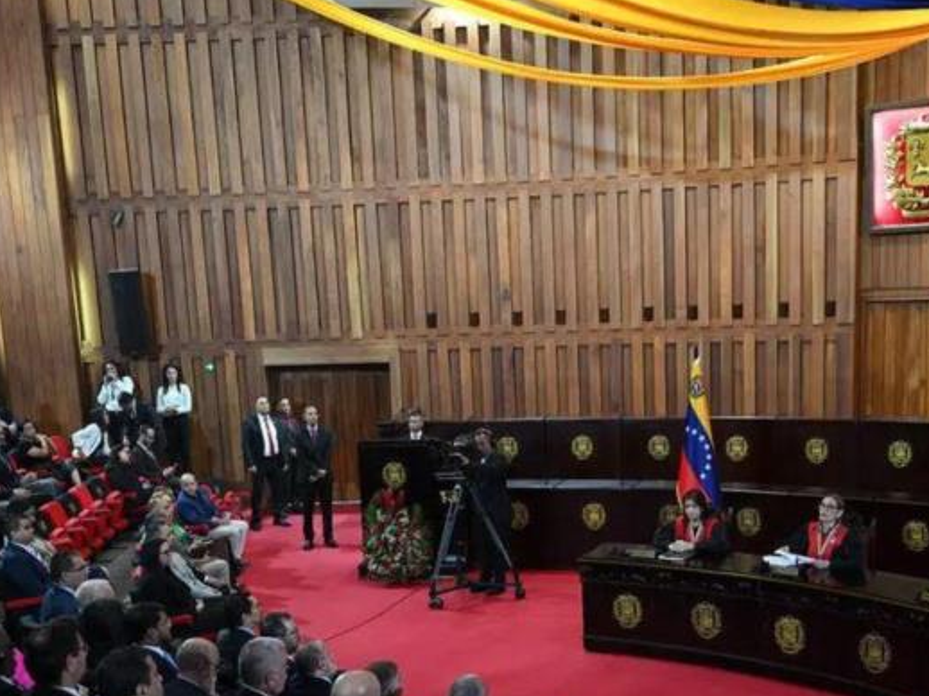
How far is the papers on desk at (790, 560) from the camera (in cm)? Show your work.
Opposite edges: (762, 556), (813, 563)
Actual size: about 32.0 cm
Apparent size = sqrt((813 - 762)^2 + (563 - 556)^2) = 51 px
Focal length: about 940 px
Distance from the camera = focal length * actual size / apparent size = 940 * 32.0 / 51 = 589.8 cm
